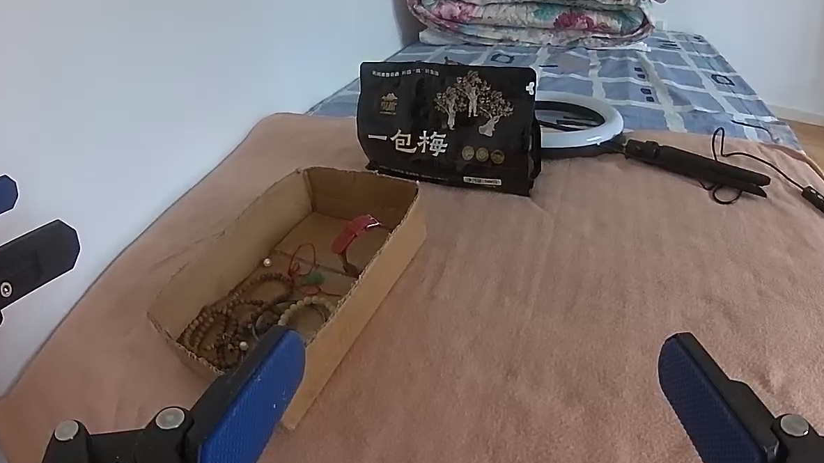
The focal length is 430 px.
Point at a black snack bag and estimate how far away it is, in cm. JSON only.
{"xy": [457, 124], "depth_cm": 51.4}
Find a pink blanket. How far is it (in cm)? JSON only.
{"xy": [495, 461], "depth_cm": 25.1}
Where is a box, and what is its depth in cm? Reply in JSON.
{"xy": [313, 202], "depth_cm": 49.4}
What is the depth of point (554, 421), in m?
0.274
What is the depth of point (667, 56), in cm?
111.4
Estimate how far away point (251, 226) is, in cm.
41.2
